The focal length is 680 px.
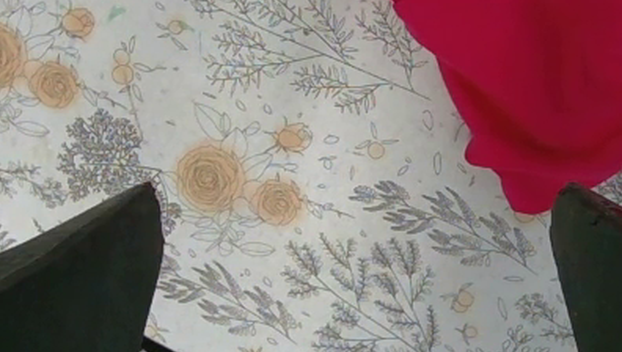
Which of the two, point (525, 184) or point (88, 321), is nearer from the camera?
point (88, 321)

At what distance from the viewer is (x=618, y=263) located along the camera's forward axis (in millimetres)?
109

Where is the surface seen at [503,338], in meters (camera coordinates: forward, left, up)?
(0.393, -0.111, -0.093)

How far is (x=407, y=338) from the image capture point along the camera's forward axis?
15.85 inches

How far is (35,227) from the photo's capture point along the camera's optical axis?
1.398 feet

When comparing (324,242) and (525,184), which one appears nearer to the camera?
(525,184)

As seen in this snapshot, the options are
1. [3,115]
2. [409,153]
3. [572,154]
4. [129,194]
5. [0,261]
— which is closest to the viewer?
[0,261]

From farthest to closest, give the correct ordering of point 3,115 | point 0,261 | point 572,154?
point 3,115
point 572,154
point 0,261

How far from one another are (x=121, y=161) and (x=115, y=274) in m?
0.29

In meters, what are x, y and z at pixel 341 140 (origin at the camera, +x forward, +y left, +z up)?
(0.382, -0.018, 0.020)

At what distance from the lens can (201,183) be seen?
0.40 metres

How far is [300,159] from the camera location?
388 mm

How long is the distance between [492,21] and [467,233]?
12.4 centimetres

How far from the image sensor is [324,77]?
375mm

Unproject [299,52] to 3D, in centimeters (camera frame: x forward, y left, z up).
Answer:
(37.4, 0.6, 6.9)

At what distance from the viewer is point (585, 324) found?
12.7 centimetres

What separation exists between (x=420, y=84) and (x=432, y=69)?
0.034 feet

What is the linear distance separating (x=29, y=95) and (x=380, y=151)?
209 mm

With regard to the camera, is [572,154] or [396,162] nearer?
[572,154]

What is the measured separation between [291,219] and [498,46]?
6.07 inches

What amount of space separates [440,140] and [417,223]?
0.05m

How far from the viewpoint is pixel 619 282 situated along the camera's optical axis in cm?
10.8

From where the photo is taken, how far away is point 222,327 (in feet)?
1.38
